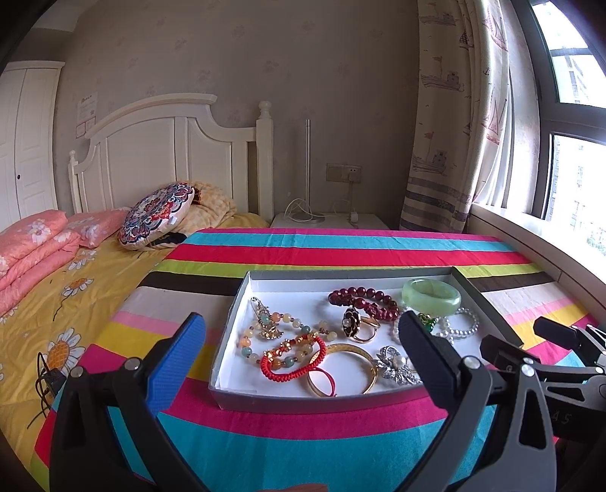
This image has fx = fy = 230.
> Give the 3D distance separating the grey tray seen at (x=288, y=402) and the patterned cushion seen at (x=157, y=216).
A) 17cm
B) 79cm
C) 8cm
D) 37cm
B) 79cm
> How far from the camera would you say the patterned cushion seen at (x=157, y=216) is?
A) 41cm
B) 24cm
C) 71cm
C) 71cm
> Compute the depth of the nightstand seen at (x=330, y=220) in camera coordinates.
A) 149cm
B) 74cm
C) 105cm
C) 105cm
